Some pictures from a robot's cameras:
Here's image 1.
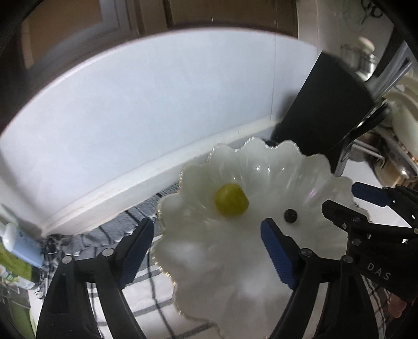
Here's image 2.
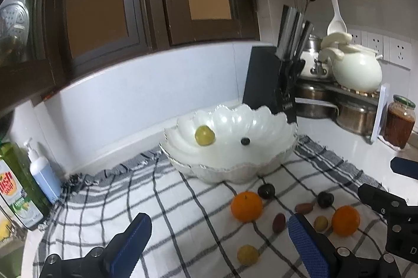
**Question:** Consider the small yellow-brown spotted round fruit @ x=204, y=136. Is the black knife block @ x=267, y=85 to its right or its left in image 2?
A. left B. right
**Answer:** B. right

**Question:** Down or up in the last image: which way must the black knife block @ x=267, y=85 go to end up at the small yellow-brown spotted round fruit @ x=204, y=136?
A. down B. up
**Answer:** A. down

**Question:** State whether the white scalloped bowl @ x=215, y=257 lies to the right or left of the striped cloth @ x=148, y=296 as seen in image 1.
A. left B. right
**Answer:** B. right

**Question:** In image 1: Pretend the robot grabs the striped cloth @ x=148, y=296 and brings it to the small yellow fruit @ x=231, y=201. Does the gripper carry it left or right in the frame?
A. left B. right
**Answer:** B. right

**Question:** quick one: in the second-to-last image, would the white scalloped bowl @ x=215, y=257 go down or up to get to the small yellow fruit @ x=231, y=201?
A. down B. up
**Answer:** B. up

